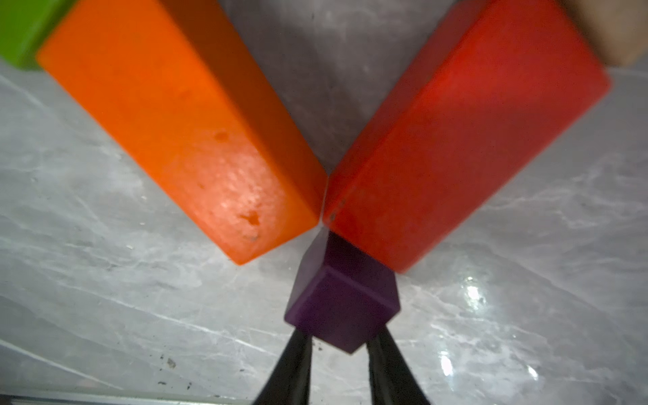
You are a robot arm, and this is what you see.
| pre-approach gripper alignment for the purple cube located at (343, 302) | Right by 0.4 centimetres / up by 2.8 centimetres. |
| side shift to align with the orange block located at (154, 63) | Left by 3.6 centimetres. |
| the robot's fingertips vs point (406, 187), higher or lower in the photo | Lower. |
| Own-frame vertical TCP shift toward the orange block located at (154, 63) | Up. |
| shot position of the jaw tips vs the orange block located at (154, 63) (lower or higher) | Lower. |
